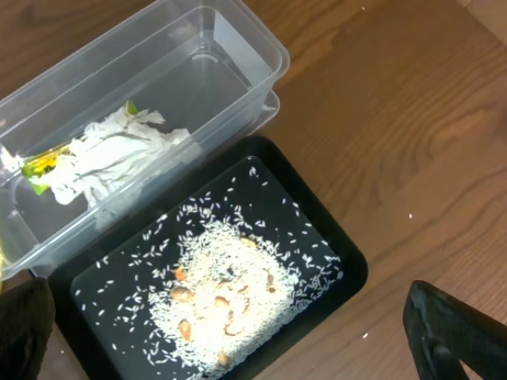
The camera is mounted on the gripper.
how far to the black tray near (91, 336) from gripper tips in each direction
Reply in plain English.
That's 14 cm to the left, 22 cm down and 19 cm forward.

